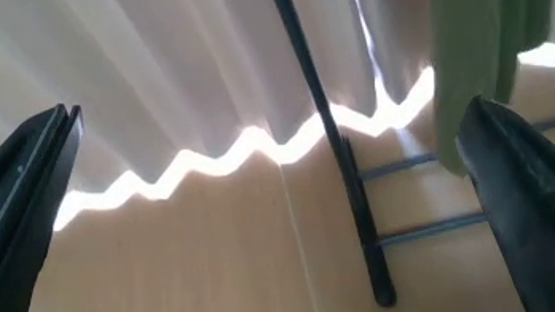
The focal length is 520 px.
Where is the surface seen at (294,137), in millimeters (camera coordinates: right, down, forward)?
(38, -44, 1234)

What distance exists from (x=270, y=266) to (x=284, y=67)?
0.418 m

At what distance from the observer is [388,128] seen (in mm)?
1188

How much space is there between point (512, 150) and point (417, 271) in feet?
3.027

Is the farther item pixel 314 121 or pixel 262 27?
pixel 314 121

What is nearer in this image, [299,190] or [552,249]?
[552,249]

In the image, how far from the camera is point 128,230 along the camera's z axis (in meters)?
1.269

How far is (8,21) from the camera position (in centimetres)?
84.2

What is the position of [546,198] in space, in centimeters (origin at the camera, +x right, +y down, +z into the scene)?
(6.1, 1.0, 12.5)

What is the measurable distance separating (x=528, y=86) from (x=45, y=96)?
983 mm

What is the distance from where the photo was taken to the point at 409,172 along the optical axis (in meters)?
1.118

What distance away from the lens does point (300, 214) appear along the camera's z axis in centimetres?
115.1

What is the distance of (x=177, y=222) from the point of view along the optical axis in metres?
1.236

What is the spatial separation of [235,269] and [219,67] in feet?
1.428

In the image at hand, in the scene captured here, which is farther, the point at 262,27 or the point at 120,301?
the point at 120,301

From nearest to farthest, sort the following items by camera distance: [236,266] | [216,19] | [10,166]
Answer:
[10,166]
[216,19]
[236,266]

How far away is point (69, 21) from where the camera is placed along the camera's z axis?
0.888 m

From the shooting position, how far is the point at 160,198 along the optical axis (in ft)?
4.223

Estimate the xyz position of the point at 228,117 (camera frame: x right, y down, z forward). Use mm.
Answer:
(-112, -90, 1188)

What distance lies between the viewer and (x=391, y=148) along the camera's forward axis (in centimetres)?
116.0

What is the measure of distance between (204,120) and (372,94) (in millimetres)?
371

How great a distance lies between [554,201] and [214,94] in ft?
3.366

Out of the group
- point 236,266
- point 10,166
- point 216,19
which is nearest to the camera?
point 10,166
